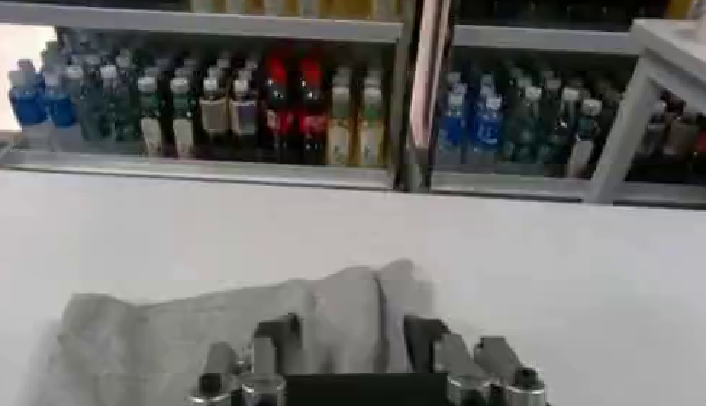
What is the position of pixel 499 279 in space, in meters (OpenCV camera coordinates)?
(0.080, 0.042, 0.263)

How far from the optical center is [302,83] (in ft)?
3.448

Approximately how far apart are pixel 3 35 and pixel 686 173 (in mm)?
2089

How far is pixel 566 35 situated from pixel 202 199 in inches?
34.77

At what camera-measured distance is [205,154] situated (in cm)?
113.0

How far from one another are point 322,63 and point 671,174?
0.853 m

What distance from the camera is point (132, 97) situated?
42.79 inches

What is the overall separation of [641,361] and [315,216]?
0.189 metres

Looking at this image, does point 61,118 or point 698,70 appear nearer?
point 698,70

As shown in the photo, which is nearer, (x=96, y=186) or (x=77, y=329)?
(x=77, y=329)

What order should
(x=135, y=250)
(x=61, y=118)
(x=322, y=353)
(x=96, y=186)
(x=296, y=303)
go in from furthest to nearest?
(x=61, y=118) > (x=96, y=186) > (x=135, y=250) > (x=296, y=303) > (x=322, y=353)

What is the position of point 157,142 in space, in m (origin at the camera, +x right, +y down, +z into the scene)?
(-0.457, -0.139, 1.112)

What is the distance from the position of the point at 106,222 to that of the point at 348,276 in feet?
0.502

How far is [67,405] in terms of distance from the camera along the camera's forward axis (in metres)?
0.184

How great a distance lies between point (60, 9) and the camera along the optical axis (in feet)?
3.110

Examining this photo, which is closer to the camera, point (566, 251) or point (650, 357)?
point (650, 357)

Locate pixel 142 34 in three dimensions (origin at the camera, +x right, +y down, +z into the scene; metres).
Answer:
(-0.525, -0.420, 1.202)

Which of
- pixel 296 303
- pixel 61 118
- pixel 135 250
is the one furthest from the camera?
pixel 61 118

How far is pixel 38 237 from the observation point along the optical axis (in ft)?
0.887

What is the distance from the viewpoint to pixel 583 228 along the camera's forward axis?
30.9 centimetres

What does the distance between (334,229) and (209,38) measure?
3.500ft

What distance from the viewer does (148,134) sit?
43.44 inches

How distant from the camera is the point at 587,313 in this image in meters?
0.246
